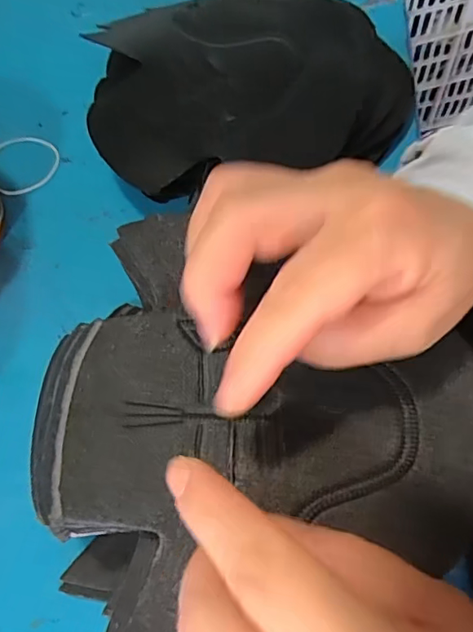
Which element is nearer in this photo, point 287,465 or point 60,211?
point 287,465

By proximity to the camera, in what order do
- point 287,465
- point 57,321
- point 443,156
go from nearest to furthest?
point 287,465 → point 443,156 → point 57,321

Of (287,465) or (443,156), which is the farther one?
(443,156)

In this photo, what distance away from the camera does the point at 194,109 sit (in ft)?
1.144

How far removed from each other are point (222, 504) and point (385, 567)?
53mm

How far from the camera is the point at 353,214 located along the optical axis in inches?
6.58

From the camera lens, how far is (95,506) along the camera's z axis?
0.203 m

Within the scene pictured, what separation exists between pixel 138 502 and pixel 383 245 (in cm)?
13.5

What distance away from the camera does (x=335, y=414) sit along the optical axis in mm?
215

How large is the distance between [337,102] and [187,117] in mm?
104

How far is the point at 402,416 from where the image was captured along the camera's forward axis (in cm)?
21.4

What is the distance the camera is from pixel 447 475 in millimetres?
202

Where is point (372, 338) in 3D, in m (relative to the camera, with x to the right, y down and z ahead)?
(0.047, 0.008, 0.180)

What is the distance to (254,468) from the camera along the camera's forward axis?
20.6 cm

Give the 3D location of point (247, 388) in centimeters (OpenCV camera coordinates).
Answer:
(0.4, 2.4, 16.9)

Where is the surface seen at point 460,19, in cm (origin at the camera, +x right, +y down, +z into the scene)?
(30.6, -40.5, 73.0)

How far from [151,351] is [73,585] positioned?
0.409ft

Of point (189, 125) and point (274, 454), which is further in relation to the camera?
point (189, 125)

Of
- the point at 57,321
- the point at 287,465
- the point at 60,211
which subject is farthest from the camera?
the point at 60,211

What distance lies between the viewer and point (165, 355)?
0.229m

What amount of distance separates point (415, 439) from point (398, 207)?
9.7 centimetres

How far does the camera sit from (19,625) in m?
0.246

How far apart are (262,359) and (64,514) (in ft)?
0.351
